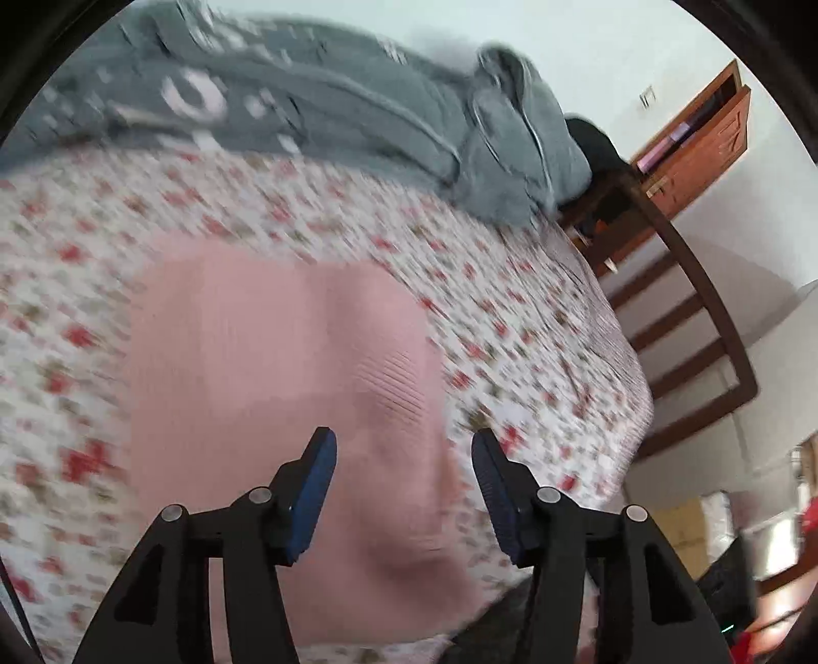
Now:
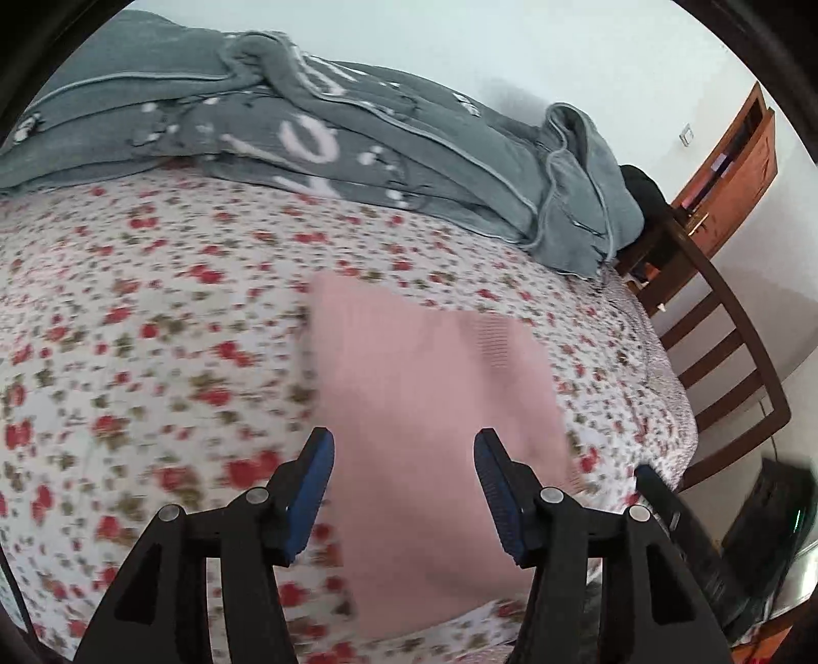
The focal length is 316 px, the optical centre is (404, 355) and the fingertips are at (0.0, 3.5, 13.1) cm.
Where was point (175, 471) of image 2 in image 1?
[27, 465]
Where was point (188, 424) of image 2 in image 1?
[36, 415]
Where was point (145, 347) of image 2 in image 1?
[9, 337]
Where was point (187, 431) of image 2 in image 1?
[35, 422]
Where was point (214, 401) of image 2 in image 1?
[56, 388]
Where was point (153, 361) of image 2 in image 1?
[11, 351]
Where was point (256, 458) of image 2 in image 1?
[88, 449]
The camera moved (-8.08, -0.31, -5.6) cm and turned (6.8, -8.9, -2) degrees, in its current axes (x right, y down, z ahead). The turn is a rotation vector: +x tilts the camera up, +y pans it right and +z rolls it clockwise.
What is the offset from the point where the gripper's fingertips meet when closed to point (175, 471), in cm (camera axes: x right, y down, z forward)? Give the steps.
Match in image 1: (27, 465)
Lens distortion: too large to triangulate
Depth by eye ≈ 15.8 cm
Right of the camera ≈ -15.1 cm
Down from the camera ≈ 7.6 cm
Offset = (right, down, depth) - fingertips = (-15.1, 7.6, 15.8) - (0.0, 3.5, 13.1) = (-15.1, 4.1, 2.7) cm
If I closed now, would that point be between the fingertips? no
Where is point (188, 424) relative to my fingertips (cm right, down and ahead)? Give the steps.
Match in image 1: (36, 415)
Lens distortion: too large to triangulate
Depth by eye ≈ 18.0 cm
Right of the camera ≈ -15.1 cm
Down from the camera ≈ 4.8 cm
Offset = (right, down, depth) - fingertips = (-15.1, 4.8, 18.0) - (0.0, 3.5, 13.1) = (-15.1, 1.3, 4.9) cm
If I closed now, would that point be between the fingertips? no
